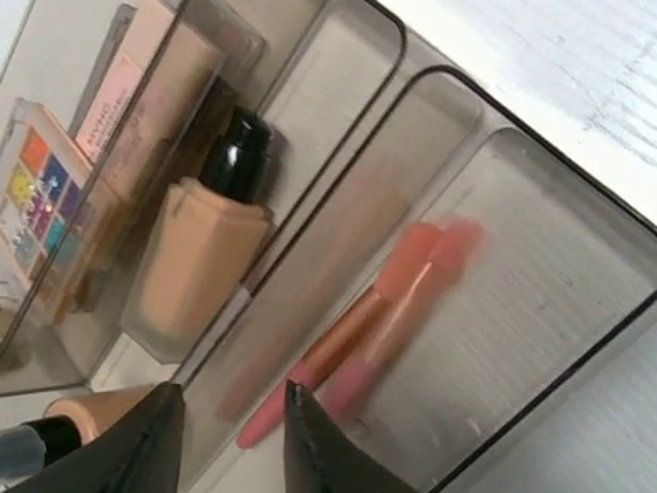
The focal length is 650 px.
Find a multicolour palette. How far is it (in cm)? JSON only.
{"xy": [37, 217], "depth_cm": 27.8}
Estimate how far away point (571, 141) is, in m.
0.194
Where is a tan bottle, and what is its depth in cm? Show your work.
Location: (211, 230)
Opposite edges: (142, 346), (266, 127)
Size in the image = sqrt((266 - 142)^2 + (346 - 127)^2) = 252 px
True size: about 9.8 cm
Distance = focal length * true size / size in the image = 650 * 9.8 / 252 = 25.3 cm
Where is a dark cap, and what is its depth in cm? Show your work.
Location: (235, 164)
Opposite edges: (224, 196), (256, 116)
Size in the image = sqrt((256 - 224)^2 + (196 - 116)^2) = 86 px
True size: about 3.1 cm
Distance = focal length * true size / size in the image = 650 * 3.1 / 86 = 23.4 cm
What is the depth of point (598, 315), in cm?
19.1
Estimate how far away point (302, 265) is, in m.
0.256
